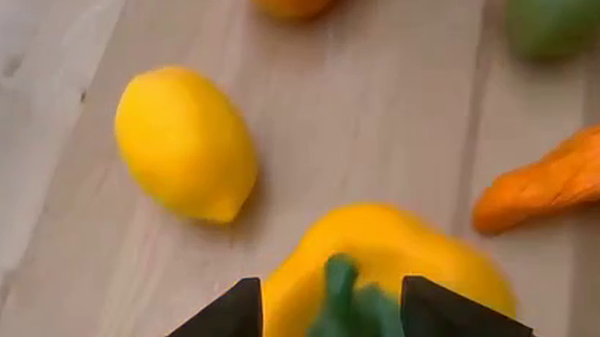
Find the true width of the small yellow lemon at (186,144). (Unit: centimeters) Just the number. 6.3
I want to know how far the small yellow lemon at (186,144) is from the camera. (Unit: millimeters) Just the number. 173
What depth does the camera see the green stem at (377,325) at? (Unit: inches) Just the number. 4.8
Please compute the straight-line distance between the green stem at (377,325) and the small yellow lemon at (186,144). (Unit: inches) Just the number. 3.8
